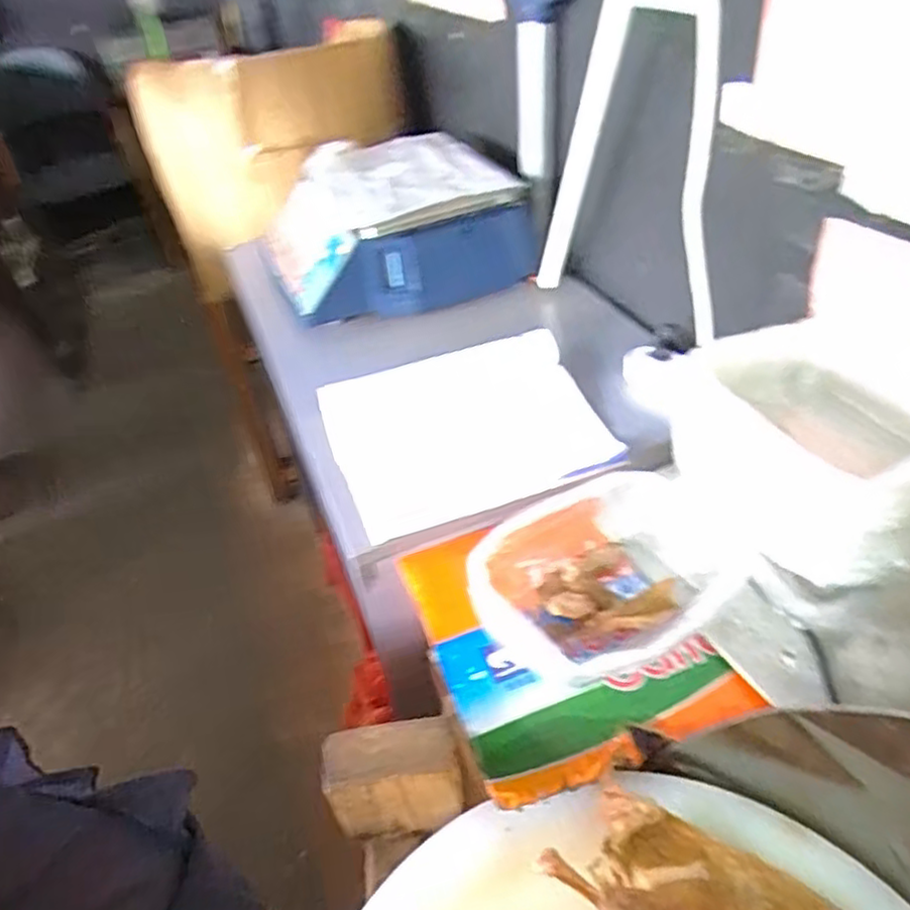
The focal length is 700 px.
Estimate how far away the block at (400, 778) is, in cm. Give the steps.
Endpoints: (320, 777), (462, 777)
True span: about 11.6 cm
Apparent span = 462 - 320 = 142 px
Distance from the camera = focal length * true span / apparent span = 700 * 11.6 / 142 = 57.2 cm
